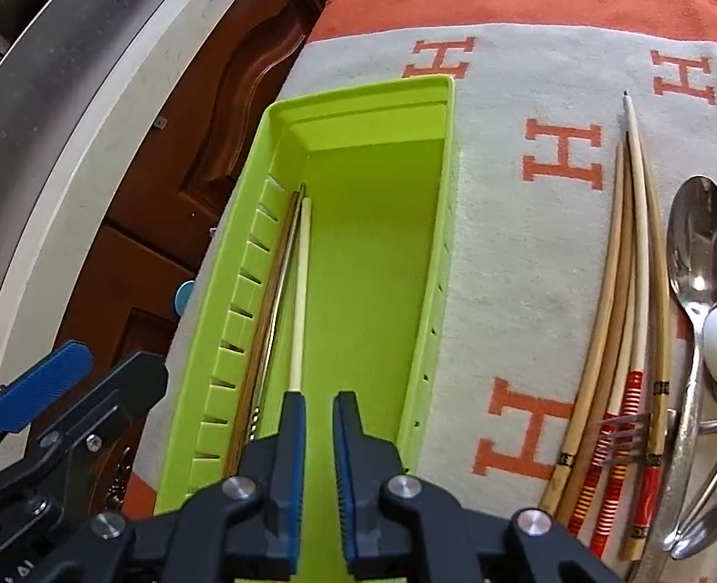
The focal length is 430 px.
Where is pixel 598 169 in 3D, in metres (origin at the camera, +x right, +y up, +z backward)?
(0.131, 0.065, -0.196)

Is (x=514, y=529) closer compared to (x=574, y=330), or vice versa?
(x=514, y=529)

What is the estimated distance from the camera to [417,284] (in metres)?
0.215

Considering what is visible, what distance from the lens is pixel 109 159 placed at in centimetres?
25.2

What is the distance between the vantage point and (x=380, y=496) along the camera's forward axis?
78 mm

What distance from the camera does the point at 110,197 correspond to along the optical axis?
26.0 centimetres

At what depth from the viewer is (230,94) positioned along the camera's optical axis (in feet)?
1.220

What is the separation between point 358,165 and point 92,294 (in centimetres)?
22.3

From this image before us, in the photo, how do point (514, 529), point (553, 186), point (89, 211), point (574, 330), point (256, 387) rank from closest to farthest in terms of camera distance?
point (514, 529), point (574, 330), point (553, 186), point (256, 387), point (89, 211)

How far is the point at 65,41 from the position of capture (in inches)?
9.23

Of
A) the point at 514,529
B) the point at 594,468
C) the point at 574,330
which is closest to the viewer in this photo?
the point at 514,529

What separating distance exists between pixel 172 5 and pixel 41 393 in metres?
0.334

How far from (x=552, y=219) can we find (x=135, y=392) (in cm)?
20.0

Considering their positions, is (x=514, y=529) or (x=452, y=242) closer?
(x=514, y=529)

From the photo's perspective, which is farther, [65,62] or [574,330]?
[65,62]

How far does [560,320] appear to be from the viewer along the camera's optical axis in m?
0.182

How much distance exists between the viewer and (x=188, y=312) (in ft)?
0.905

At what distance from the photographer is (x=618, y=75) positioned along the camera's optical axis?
0.206 m

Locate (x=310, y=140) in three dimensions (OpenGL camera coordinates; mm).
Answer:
(-30, 99, -264)

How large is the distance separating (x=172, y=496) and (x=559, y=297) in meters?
0.214

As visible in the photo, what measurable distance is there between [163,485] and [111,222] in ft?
0.684

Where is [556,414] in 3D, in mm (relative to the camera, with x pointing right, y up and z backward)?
(89, -54, -168)

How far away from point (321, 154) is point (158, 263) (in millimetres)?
174
